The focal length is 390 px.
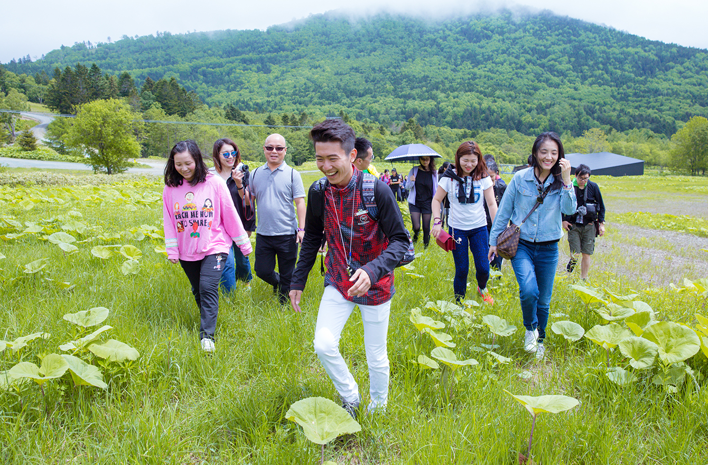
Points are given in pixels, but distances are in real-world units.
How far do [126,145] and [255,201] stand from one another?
3731 centimetres

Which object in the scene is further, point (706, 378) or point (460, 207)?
point (460, 207)

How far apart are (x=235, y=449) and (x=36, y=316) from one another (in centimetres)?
270

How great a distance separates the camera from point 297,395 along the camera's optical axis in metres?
2.69

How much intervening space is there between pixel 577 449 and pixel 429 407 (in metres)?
0.87

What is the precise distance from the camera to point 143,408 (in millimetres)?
2457

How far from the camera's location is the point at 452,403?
2.78m

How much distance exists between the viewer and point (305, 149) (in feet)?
215

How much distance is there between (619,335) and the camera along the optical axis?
3150 millimetres

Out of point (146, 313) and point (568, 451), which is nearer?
point (568, 451)

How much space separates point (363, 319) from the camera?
239 cm

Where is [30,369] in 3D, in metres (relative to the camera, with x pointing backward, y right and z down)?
(-2.29, -1.90, 0.80)

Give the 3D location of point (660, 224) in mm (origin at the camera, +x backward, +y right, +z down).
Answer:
(-14695, 11508, -308)

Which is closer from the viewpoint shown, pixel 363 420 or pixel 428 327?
pixel 363 420

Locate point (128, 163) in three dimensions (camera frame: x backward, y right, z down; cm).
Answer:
(-3897, -2251, -687)

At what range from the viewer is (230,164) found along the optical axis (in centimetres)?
503

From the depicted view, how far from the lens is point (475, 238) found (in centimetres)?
473

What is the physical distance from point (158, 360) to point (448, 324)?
2.59 m

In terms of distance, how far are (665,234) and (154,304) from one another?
1495 cm

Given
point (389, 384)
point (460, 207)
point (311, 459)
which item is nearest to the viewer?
point (311, 459)

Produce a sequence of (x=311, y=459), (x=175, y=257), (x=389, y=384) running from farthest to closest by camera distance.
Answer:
(x=175, y=257) → (x=389, y=384) → (x=311, y=459)

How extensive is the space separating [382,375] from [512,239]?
1.89 meters

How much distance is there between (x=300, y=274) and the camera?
2.63 metres
